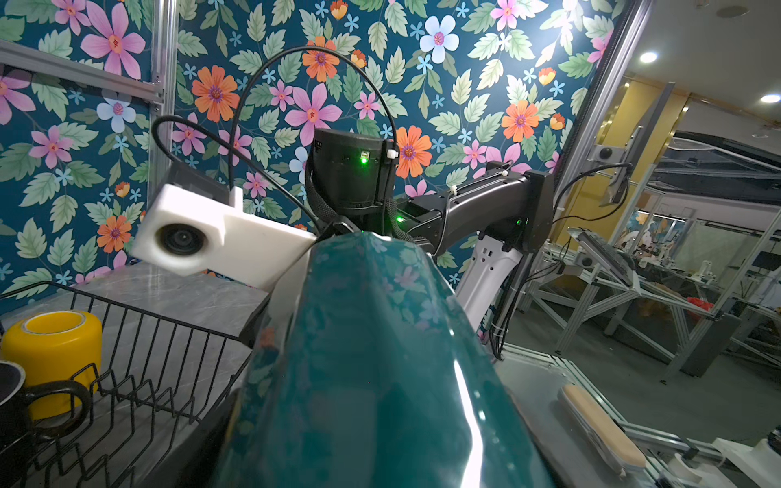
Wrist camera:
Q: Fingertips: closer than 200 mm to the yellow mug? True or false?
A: false
